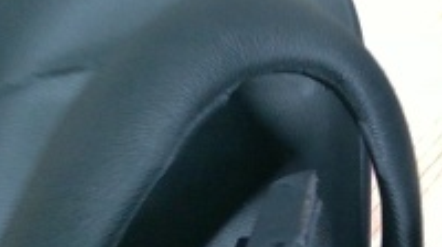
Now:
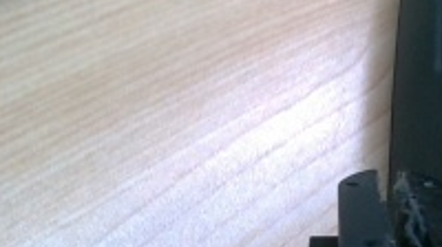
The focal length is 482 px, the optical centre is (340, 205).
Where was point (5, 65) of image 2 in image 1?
out of view
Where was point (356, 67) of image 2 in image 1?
out of view
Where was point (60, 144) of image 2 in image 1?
out of view
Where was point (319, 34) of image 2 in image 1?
out of view
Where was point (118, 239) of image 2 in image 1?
out of view
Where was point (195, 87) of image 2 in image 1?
out of view
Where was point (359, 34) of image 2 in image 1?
out of view
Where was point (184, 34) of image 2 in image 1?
out of view
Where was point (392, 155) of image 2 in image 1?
out of view
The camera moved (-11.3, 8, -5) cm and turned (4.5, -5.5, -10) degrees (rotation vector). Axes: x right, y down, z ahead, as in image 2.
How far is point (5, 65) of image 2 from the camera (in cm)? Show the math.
Match in image 1: out of view, so can't triangulate
Depth ≈ 12.7 cm
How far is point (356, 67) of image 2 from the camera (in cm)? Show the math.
Match in image 1: out of view, so can't triangulate
Depth ≈ 15.8 cm
